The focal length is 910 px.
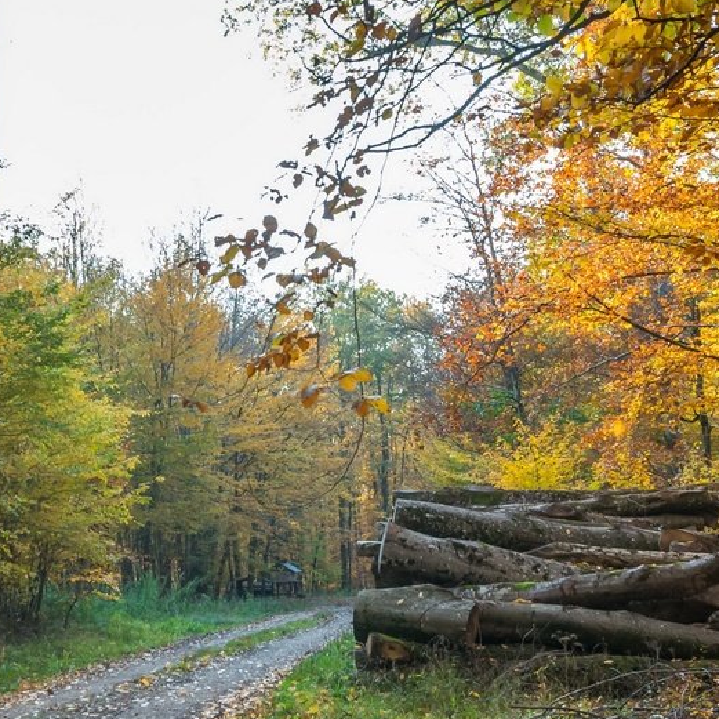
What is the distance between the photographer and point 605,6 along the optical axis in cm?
380

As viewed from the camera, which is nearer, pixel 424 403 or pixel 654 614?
pixel 654 614

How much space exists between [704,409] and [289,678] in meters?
7.15

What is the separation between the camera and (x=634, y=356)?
14090mm

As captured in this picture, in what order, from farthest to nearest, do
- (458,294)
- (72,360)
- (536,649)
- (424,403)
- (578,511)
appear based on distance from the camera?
1. (424,403)
2. (458,294)
3. (72,360)
4. (578,511)
5. (536,649)

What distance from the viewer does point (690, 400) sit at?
45.4ft

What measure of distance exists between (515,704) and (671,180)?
17.8ft

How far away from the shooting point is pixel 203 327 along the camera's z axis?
2925 cm

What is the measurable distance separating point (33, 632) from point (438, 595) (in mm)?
9896

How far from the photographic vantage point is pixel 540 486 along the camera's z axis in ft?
68.1

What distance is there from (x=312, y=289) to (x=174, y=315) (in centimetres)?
2617

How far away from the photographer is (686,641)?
11427mm

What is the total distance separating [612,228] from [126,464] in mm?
12921

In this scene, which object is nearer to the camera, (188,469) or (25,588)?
(25,588)

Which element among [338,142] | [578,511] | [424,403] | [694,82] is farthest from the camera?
[424,403]

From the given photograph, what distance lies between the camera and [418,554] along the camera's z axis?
1328cm

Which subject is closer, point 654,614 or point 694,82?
point 694,82

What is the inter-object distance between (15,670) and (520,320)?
9633 mm

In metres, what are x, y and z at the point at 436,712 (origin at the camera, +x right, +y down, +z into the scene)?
(0.76, 3.73, 10.51)

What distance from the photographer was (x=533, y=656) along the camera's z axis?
11.5 m

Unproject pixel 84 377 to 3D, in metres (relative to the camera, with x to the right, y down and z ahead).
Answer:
(-5.77, 0.38, 18.63)

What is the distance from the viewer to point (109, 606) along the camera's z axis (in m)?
23.7

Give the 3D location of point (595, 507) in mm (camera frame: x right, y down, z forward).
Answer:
(3511, 2175, 14945)
